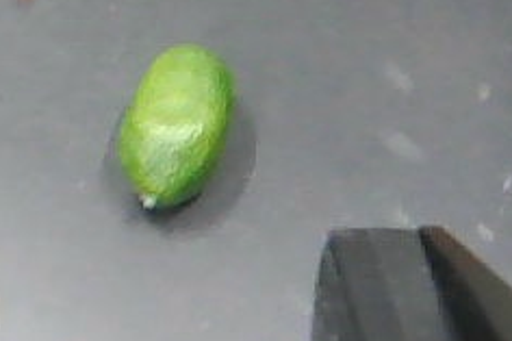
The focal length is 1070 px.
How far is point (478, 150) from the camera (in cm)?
53.2
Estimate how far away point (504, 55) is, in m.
0.569
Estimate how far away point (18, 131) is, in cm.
54.2
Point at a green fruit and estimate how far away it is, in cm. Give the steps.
Pixel: (172, 131)
Edges: (139, 201), (213, 53)
Span in the image = √((213 − 139)² + (201 − 53)²) = 165 px
Real span ≈ 7.9 cm
Distance from the camera = focal length × real span / span in the image = 1070 × 7.9 / 165 = 51.2 cm
